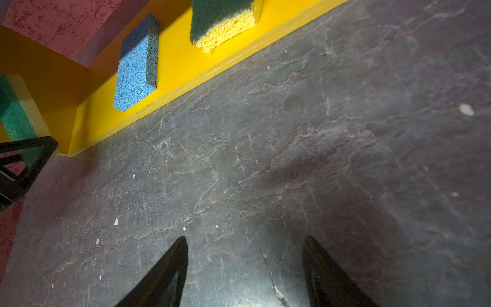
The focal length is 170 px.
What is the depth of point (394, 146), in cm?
9.7
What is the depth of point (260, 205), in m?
0.130
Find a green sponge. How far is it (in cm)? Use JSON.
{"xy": [222, 18], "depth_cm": 14.8}
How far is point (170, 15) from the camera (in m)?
0.241
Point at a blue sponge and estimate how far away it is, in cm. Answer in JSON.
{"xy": [137, 69], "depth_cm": 22.6}
